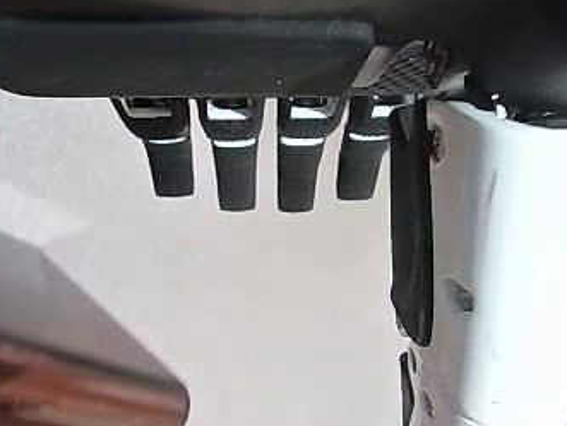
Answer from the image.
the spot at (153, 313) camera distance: 35 inches
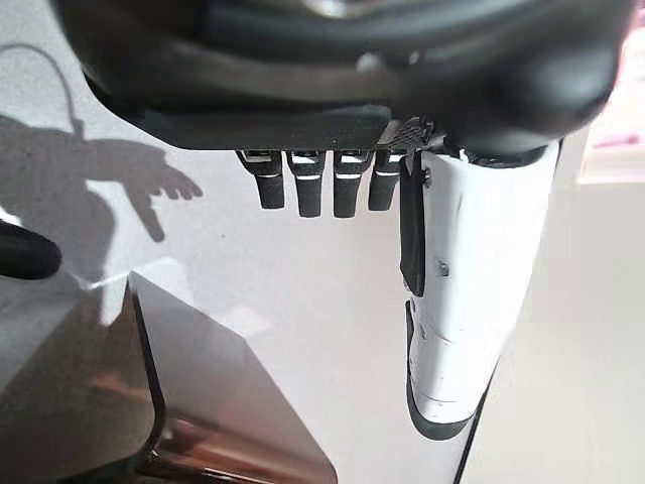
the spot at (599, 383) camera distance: 53 inches
